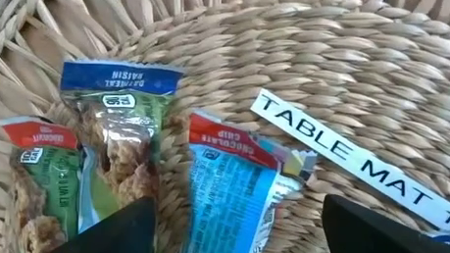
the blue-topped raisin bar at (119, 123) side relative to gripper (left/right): Left.
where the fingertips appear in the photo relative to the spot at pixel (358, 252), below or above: Above.
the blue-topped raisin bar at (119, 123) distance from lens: 4 inches.
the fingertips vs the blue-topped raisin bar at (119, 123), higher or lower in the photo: Lower.
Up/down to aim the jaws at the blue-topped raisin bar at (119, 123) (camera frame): Up.
